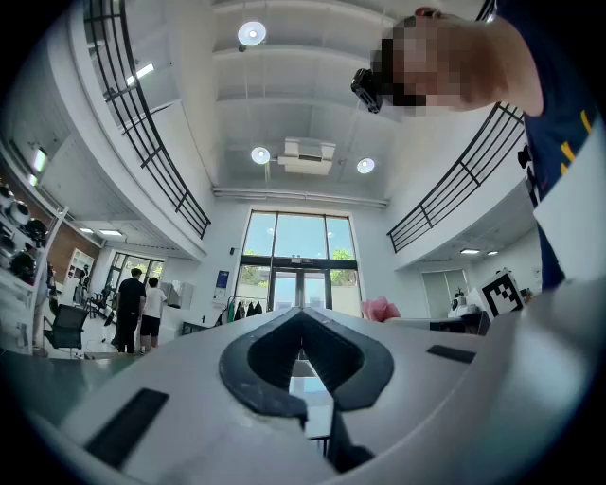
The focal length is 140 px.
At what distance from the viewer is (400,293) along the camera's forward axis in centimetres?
358.7

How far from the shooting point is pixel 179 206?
8.680ft

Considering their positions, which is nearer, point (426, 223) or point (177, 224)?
point (177, 224)

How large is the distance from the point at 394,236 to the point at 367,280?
1.874 meters

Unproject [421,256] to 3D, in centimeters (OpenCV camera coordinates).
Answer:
(315.8, 45.3, 306.2)

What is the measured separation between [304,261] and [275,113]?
4425 millimetres

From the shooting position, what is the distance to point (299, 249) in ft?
14.248

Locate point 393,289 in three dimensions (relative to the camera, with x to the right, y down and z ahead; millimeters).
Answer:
(2722, 1485, 3641)

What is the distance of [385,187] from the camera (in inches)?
189.07

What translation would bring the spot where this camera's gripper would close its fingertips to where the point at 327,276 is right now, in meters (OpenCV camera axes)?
(0.749, 1.012, 3.862)

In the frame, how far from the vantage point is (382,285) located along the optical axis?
12.094ft

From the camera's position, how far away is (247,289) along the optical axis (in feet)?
11.818

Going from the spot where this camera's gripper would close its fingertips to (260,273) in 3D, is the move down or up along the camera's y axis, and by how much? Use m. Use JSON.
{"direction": "down", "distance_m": 0.910}

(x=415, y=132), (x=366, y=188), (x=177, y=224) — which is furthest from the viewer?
(x=366, y=188)

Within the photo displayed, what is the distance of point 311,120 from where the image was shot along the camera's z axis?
138.00 inches

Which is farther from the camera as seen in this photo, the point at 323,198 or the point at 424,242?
the point at 323,198

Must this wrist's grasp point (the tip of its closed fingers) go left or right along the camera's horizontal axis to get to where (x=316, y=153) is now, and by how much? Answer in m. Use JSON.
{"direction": "right", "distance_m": 0.403}

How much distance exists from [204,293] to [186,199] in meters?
2.376

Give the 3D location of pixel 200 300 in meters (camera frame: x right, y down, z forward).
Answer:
(-2.532, 1.566, 3.014)

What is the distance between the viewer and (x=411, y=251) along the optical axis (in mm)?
3436

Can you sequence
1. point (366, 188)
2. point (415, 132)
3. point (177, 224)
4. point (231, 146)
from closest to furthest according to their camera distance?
point (177, 224)
point (415, 132)
point (231, 146)
point (366, 188)

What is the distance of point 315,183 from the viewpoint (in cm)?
502.9

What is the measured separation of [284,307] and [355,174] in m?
5.115

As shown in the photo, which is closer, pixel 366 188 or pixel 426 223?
pixel 426 223

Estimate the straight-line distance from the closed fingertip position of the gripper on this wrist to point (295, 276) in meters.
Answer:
3.946

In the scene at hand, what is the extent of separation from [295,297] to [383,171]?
535.4 cm

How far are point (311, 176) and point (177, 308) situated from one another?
18.576 feet
